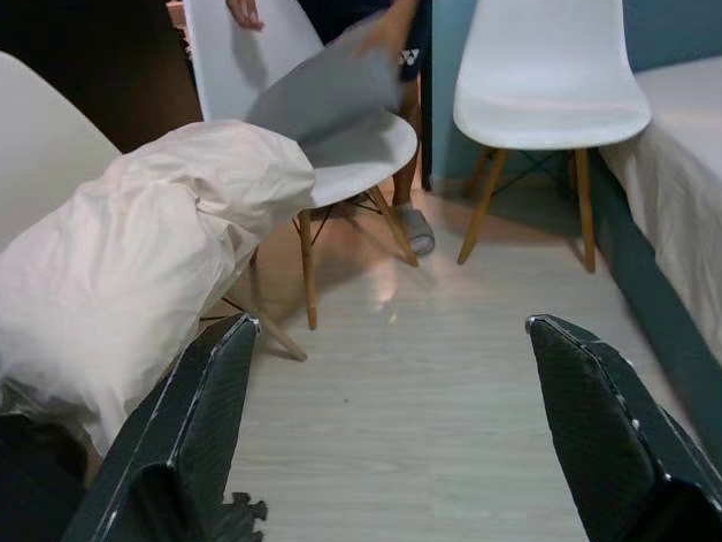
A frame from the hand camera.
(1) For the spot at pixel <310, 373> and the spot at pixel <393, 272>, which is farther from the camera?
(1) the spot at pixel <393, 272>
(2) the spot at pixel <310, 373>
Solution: (1)
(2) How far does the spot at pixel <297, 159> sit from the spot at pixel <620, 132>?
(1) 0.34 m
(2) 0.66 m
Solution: (2)
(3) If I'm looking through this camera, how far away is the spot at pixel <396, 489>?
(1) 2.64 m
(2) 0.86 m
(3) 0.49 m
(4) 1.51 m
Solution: (2)
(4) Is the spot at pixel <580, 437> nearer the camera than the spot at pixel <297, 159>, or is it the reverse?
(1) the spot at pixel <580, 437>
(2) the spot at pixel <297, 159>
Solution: (1)
